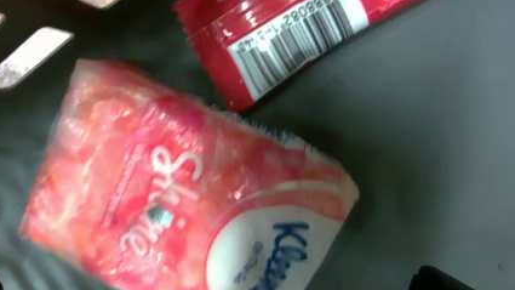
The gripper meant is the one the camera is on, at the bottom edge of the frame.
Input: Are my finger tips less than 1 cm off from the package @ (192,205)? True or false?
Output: false
